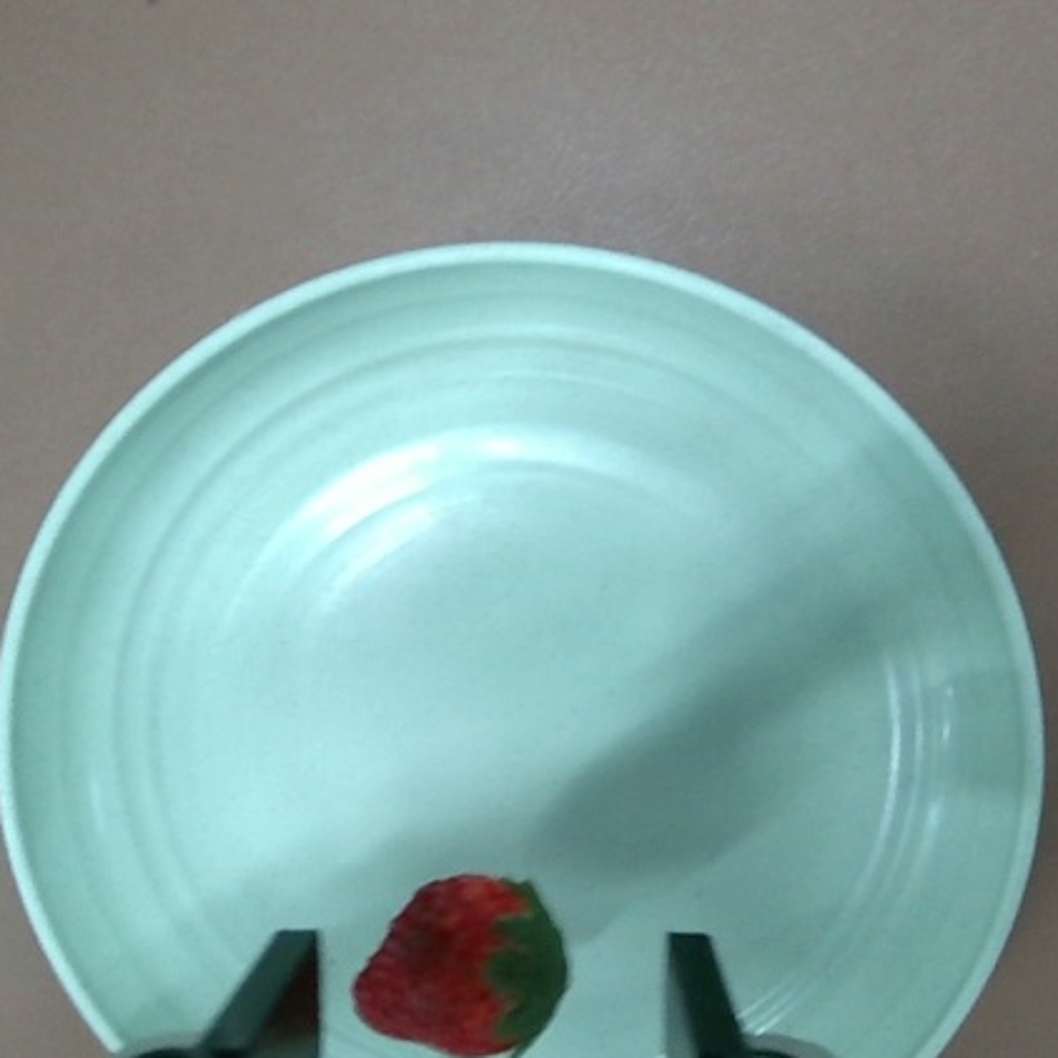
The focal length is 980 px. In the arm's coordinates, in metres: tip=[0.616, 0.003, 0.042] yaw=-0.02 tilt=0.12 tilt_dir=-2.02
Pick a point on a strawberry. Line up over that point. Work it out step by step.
Strawberry: at (462, 979)
Spot straight below the gripper: (490, 980)
Gap right in the image ≈ -0.003 m
Gap up in the image ≈ 0.006 m
Image right, in the arm's axes = (cos(yaw), sin(yaw)) = (cos(-0.02), sin(-0.02)) = (1.000, -0.020)
Image up, in the arm's axes = (-sin(yaw), cos(yaw)) = (0.020, 1.000)
Move = gap right * image right + gap up * image up = -0.003 * (1.000, -0.020) + 0.006 * (0.020, 1.000) = (-0.003, 0.006) m
New position = tip + move = (0.616, 0.003) + (-0.003, 0.006) = (0.613, 0.009) m
Distance to move = sqrt((-0.003)^2 + 0.006^2) = 0.007 m
Lined up to begin with (within 0.02 m)? 0.007 < 0.02, so yes
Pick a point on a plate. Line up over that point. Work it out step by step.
Plate: at (512, 557)
Spot straight below the gripper: (490, 980)
Gap right in the image ≈ 0.002 m
Gap up in the image ≈ 0.065 m
Image right, in the arm's axes = (cos(yaw), sin(yaw)) = (cos(-0.02), sin(-0.02)) = (1.000, -0.020)
Image up, in the arm's axes = (-sin(yaw), cos(yaw)) = (0.020, 1.000)
Move = gap right * image right + gap up * image up = 0.002 * (1.000, -0.020) + 0.065 * (0.020, 1.000) = (0.003, 0.065) m
New position = tip + move = (0.616, 0.003) + (0.003, 0.065) = (0.619, 0.068) m
Distance to move = sqrt(0.003^2 + 0.065^2) = 0.065 m
Lined up to begin with (within 0.02 m)? 0.065 >= 0.02, so no
